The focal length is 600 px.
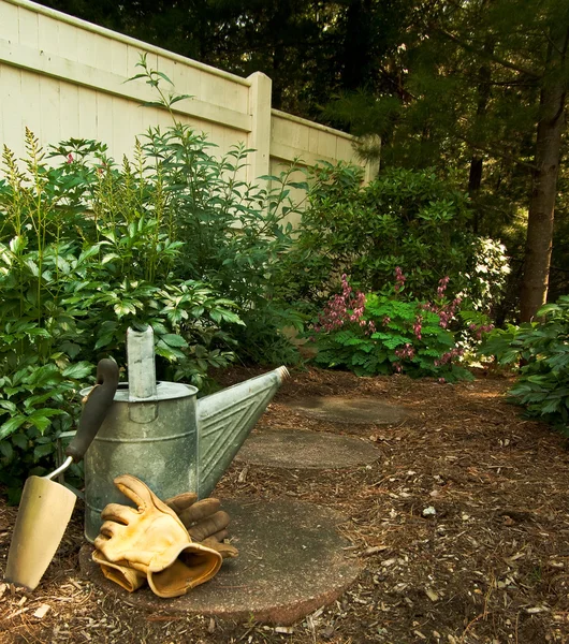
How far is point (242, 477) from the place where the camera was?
2137 millimetres

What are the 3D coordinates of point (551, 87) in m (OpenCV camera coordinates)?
(2.41, -2.12, 5.40)

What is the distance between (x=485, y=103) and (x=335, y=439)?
16.9ft

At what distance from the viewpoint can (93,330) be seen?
81.2 inches

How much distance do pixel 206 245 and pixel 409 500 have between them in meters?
1.66

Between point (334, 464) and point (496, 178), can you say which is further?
point (496, 178)

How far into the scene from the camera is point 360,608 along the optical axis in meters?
1.41

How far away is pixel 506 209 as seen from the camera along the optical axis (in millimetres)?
9445

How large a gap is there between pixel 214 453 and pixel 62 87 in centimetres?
303

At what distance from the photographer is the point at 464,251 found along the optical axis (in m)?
5.32

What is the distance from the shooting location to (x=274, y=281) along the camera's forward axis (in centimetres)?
338

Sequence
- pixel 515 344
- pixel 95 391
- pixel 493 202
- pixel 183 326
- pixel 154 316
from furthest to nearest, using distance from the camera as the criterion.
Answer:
1. pixel 493 202
2. pixel 515 344
3. pixel 183 326
4. pixel 154 316
5. pixel 95 391

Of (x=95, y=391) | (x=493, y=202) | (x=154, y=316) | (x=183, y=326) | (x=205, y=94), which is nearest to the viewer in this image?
(x=95, y=391)

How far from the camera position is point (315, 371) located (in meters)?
4.20

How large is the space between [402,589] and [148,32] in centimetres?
691

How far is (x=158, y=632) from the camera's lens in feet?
4.11

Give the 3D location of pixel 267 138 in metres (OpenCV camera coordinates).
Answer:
(-0.14, -1.56, 5.09)

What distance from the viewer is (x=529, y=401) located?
3.01 metres

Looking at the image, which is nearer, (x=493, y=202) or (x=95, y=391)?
(x=95, y=391)

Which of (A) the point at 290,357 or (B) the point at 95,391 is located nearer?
(B) the point at 95,391

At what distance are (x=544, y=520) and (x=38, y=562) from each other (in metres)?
1.46

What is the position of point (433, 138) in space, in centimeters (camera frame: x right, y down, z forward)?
(145, -178, 583)

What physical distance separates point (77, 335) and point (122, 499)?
65 centimetres
